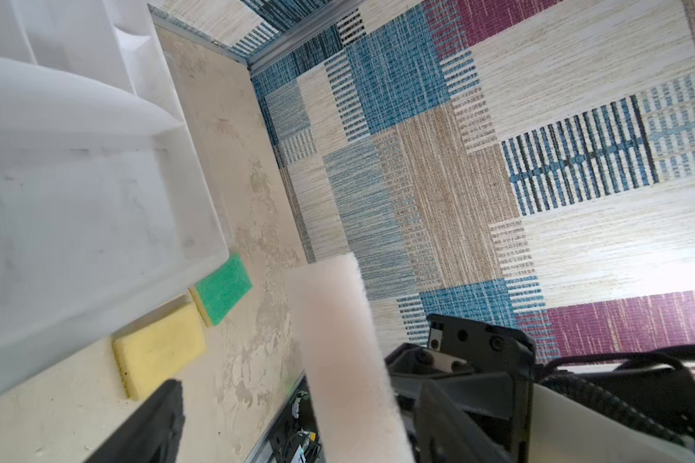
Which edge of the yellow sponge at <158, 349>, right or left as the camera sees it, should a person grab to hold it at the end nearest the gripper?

right

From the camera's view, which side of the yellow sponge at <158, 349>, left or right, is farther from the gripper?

left

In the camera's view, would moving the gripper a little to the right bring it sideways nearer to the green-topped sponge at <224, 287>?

no

